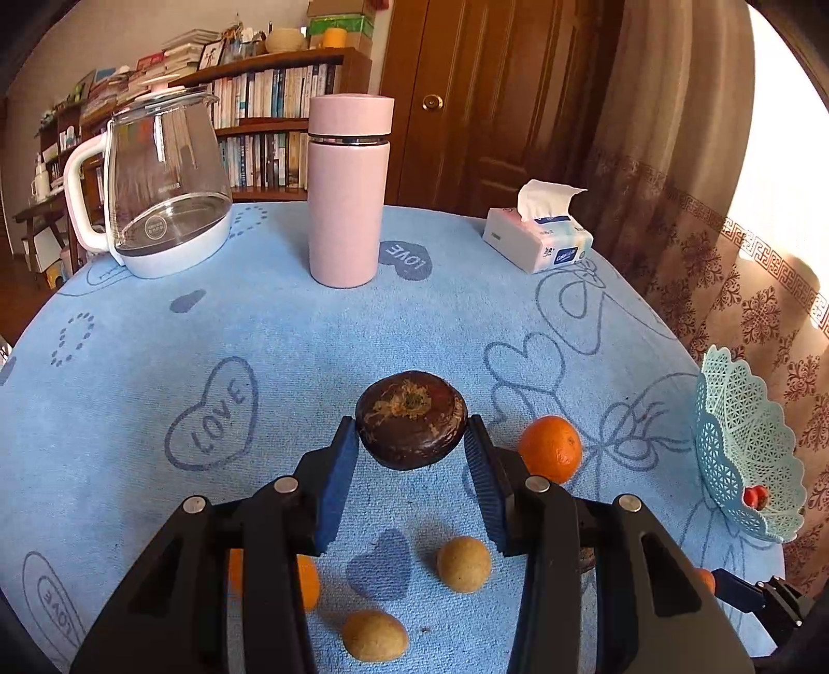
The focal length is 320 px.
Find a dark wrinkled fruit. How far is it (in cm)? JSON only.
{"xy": [410, 415], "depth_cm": 10.9}
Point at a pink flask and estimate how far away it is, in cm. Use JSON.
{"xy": [349, 127], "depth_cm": 17.8}
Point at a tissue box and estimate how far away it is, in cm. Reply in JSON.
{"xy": [539, 244], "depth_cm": 31.7}
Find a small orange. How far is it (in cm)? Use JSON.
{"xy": [551, 443], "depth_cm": 14.7}
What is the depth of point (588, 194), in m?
0.84
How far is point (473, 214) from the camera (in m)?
1.17
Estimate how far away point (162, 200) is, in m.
0.21
